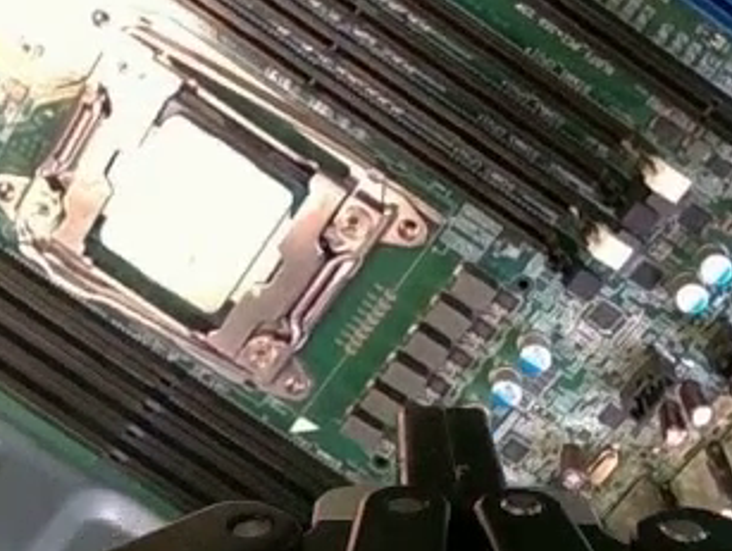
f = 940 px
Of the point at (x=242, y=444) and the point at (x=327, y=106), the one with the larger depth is the point at (x=242, y=444).
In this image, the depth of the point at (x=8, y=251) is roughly 25.9 centimeters.
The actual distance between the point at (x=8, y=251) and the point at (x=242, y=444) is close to 8.4 centimeters.
